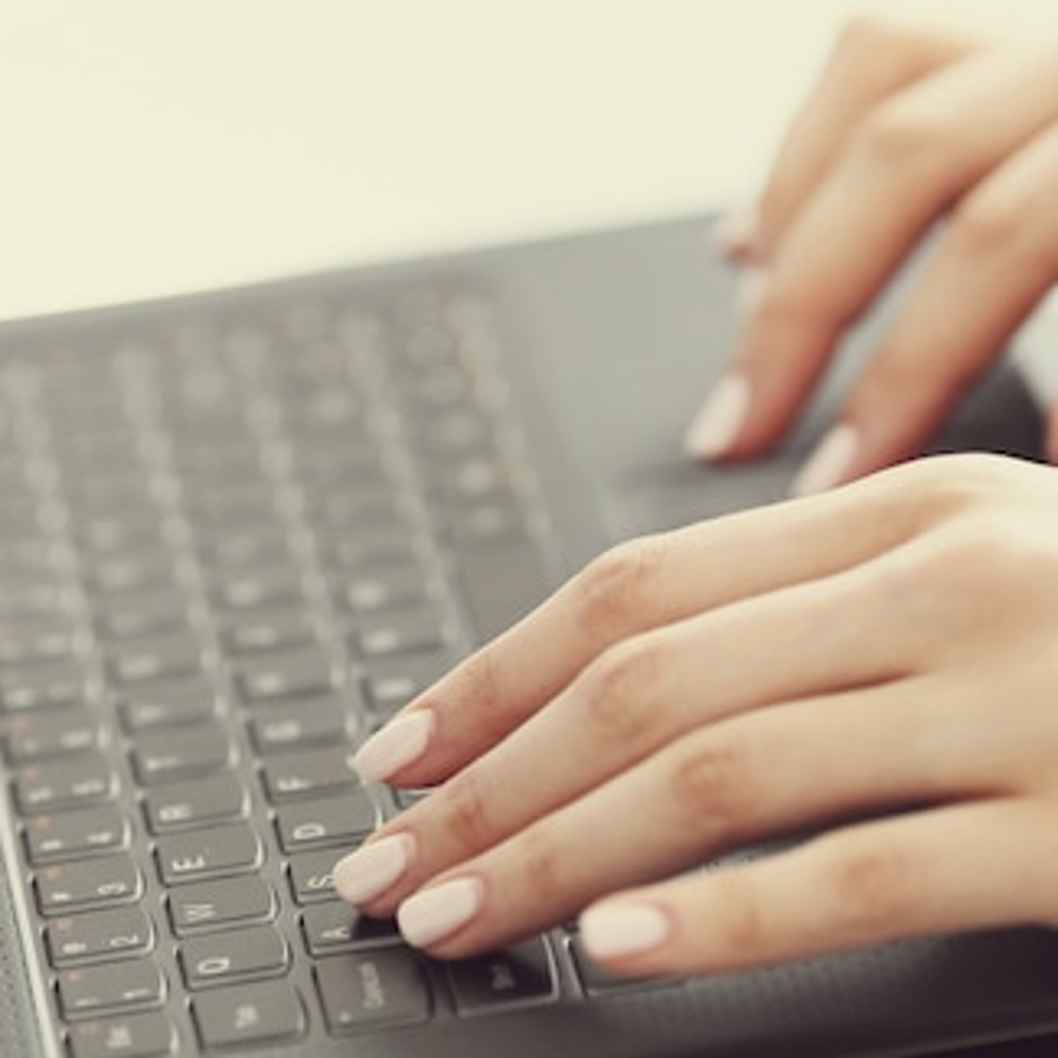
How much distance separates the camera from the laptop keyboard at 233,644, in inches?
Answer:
The depth is 28.4 inches.
